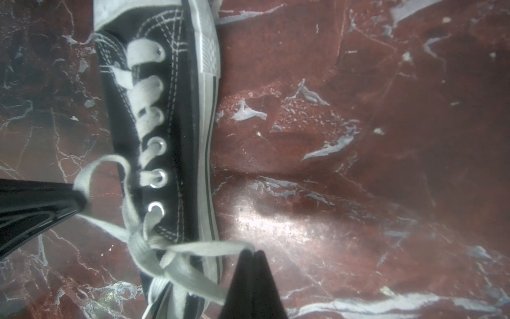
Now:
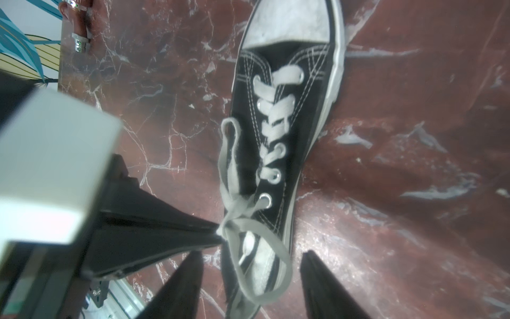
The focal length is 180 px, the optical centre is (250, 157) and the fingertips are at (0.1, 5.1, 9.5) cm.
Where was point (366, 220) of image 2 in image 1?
[280, 193]
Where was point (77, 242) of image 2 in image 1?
out of view
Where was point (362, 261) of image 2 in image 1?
[286, 236]
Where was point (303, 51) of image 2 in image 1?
[150, 19]
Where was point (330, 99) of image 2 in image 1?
[208, 74]
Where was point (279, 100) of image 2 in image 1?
[136, 85]
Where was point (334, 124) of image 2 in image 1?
[227, 102]
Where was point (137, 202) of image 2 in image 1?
out of view
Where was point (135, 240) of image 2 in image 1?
out of view
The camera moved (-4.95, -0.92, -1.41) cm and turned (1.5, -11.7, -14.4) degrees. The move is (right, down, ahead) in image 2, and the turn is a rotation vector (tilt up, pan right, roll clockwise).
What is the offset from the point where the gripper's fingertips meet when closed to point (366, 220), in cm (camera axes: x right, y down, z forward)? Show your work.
In image 1: (280, 193)
Lens distortion: small
Corrected for the turn = (280, 193) rotated by (-1.5, 11.7, 14.4) degrees = (308, 211)
Parallax in x = 308 - 366 = -58 px
Pixels from centre = 308 - 250 = 58 px
Depth = (focal length * move right - pixels from centre * move ahead) / parallax = (180 * (-4.95) - 58 * (-1.41)) / (-58) = (-891 - (-81.78)) / (-58) = -809.22 / (-58) = 14.0 cm
Right of the camera ~ 9.1 cm
Down from the camera ~ 4.6 cm
Offset = (right, down, depth) - fingertips = (9.1, 4.6, 14.0) - (0.1, 5.1, 9.5) = (9.0, -0.5, 4.5) cm
Between the fingers? no
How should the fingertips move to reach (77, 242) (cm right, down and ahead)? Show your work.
In image 1: out of view, so can't triangulate
Depth by eye ~ 8.9 cm
Right of the camera ~ -8.6 cm
Down from the camera ~ 3.9 cm
Offset = (right, down, depth) - fingertips = (-8.6, 3.9, 8.9) - (0.1, 5.1, 9.5) = (-8.7, -1.2, -0.6) cm
Between the fingers? no
